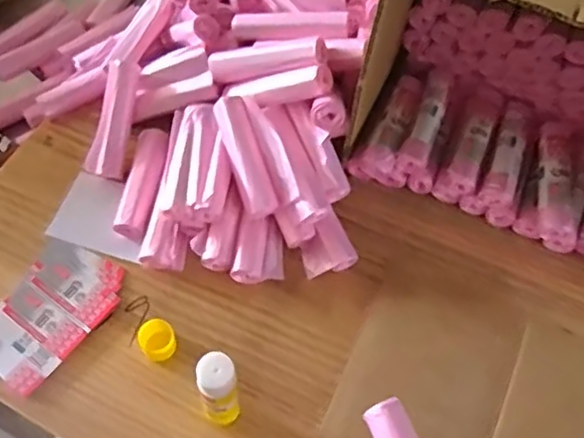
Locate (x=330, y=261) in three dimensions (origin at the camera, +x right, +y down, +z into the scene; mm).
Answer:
(36, 40, 610)

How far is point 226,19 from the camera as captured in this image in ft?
2.143

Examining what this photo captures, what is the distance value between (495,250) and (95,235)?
1.283 feet

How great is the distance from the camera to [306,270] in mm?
614

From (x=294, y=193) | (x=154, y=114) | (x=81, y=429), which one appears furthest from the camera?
(x=154, y=114)

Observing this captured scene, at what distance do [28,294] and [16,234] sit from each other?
8.7cm

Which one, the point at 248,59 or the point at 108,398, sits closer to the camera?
the point at 108,398

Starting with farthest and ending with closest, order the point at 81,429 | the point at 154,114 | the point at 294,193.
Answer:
the point at 154,114 > the point at 294,193 > the point at 81,429

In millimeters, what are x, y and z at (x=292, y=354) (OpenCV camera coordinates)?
(0, 122, 582)

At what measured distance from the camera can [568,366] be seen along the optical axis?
57.9cm

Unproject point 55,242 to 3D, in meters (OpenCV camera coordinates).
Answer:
(-0.228, 0.023, 0.614)

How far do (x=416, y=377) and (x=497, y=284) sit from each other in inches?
4.88

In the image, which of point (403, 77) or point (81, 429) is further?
point (403, 77)

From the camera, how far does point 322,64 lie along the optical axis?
1.957 ft

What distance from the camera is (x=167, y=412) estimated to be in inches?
21.47

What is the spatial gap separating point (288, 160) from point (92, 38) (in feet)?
1.042

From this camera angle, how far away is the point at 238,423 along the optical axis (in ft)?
1.791

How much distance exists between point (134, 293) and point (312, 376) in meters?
0.182

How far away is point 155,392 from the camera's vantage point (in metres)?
0.552

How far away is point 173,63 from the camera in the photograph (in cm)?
66.9

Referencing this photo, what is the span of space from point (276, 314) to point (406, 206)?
17.7 centimetres

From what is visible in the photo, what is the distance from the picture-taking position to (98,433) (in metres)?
0.538

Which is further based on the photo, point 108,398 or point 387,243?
point 387,243
